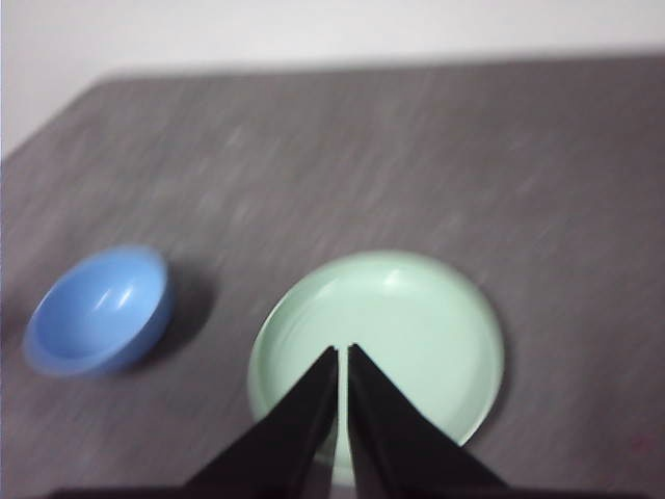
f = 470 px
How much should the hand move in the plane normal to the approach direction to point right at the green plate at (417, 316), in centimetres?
Right: 6.7 cm; down: 13.5 cm
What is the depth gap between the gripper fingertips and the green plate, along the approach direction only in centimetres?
26.1 cm
